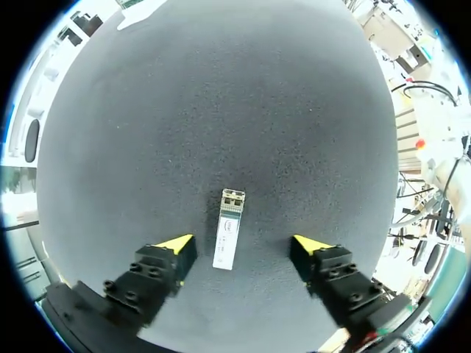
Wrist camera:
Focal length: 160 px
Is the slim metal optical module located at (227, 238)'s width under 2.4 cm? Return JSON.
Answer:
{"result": true}
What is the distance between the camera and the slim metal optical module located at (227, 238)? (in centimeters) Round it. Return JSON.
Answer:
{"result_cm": 9}
